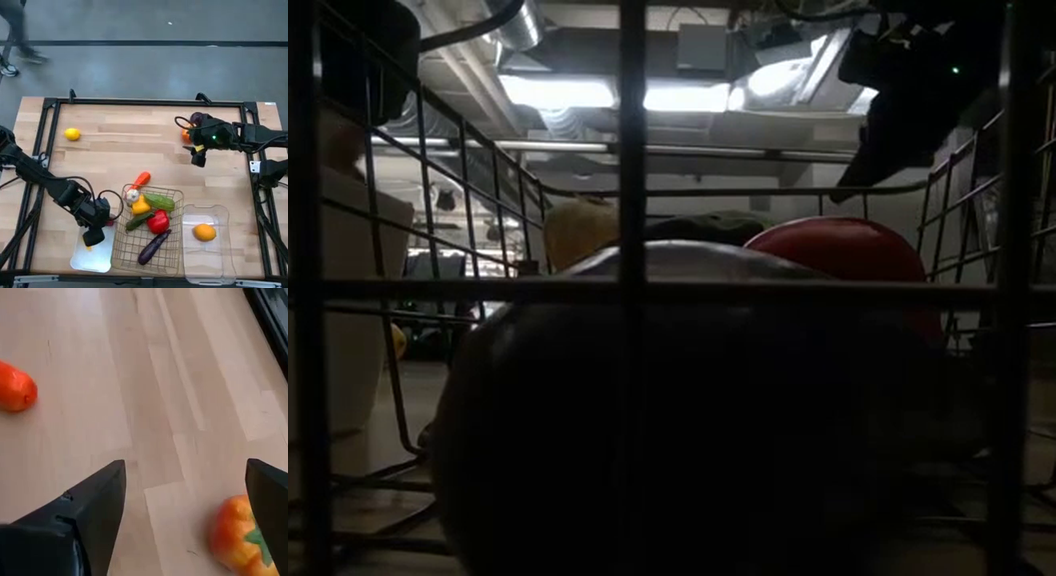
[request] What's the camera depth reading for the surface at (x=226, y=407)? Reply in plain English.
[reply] 33.5 centimetres.
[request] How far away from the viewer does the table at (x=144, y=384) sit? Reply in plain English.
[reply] Around 32.7 centimetres.
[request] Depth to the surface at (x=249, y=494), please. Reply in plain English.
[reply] The camera is 9.9 centimetres from the surface at (x=249, y=494).
